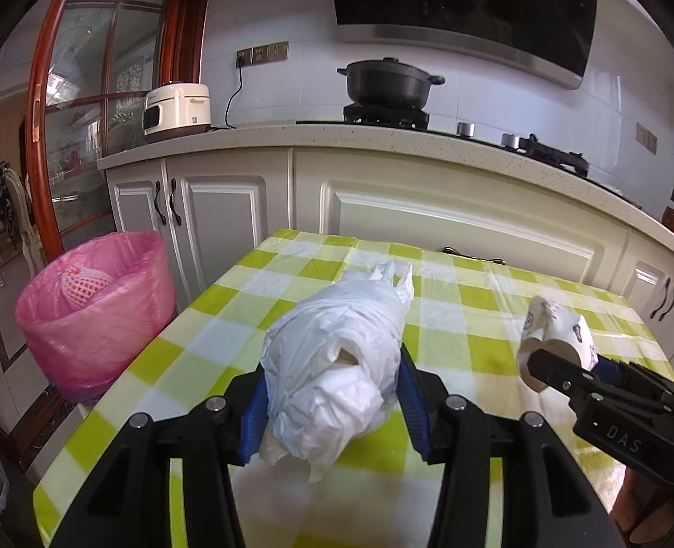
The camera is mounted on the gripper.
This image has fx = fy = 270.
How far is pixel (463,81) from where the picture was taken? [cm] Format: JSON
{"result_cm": 72.9}

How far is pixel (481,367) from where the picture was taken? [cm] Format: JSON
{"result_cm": 23.5}

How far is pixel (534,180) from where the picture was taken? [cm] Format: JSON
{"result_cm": 35.1}

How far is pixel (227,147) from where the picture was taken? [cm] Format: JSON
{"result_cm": 48.6}

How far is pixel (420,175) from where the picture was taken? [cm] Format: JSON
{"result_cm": 43.8}

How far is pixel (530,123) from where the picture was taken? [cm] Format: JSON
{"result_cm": 71.4}

